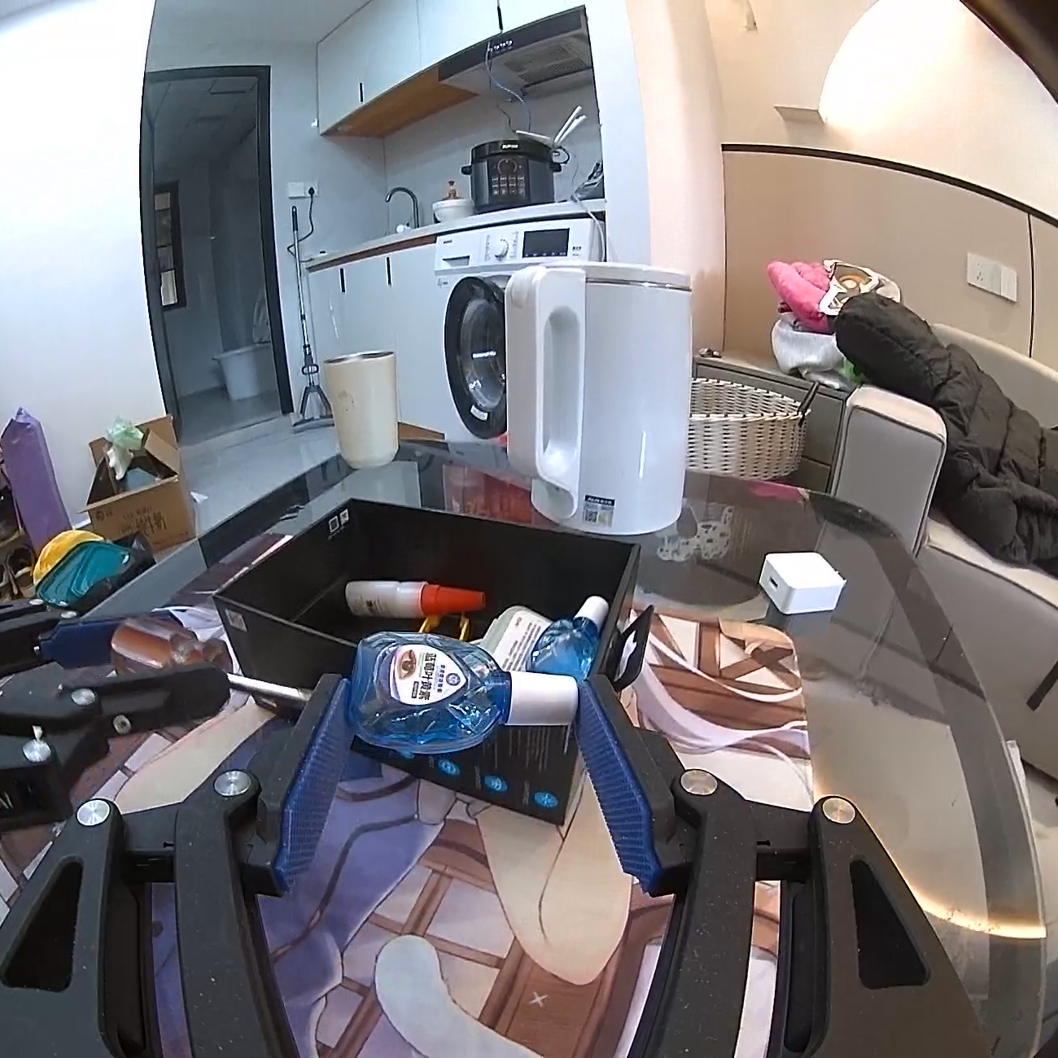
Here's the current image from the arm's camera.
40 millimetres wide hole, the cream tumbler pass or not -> no
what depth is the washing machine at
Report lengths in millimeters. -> roughly 1266 millimetres
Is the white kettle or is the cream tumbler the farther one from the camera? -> the cream tumbler
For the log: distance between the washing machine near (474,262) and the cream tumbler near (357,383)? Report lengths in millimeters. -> roughly 1030 millimetres
